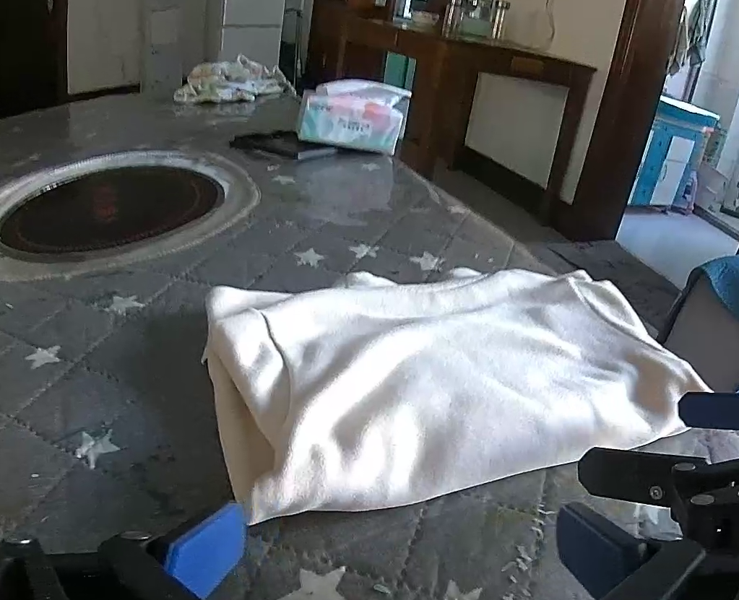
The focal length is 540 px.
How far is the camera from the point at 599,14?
185.9 cm

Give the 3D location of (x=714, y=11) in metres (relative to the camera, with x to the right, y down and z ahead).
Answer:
(2.273, -2.096, 2.715)

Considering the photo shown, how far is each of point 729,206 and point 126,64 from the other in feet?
15.464

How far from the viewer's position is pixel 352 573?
191 mm

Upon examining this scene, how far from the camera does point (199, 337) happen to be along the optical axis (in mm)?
311

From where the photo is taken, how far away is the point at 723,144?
3133 millimetres

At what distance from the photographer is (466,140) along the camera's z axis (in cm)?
281.7

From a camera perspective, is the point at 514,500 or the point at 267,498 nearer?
the point at 267,498

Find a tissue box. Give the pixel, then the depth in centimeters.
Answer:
(351, 120), 62.5 centimeters

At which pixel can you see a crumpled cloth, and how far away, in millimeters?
[232, 80], 919 millimeters

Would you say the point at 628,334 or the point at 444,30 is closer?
the point at 628,334

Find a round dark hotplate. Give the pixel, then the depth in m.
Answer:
(109,214), 0.463 m

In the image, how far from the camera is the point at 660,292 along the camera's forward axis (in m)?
1.964

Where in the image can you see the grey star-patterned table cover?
(37, 412)

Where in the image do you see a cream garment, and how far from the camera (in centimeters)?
(434,390), 25.1 centimeters

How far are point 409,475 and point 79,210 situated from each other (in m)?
0.426

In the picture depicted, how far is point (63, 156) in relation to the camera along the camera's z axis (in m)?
0.608

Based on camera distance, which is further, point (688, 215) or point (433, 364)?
point (688, 215)

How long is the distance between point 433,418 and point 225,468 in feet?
0.321

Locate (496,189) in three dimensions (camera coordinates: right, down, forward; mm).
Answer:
(637, -574, 2647)

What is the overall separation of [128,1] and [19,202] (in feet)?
13.226

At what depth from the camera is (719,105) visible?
3063 mm
